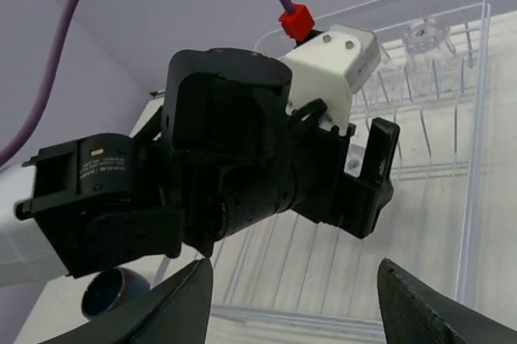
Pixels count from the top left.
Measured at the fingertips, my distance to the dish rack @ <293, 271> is 0.371 metres.
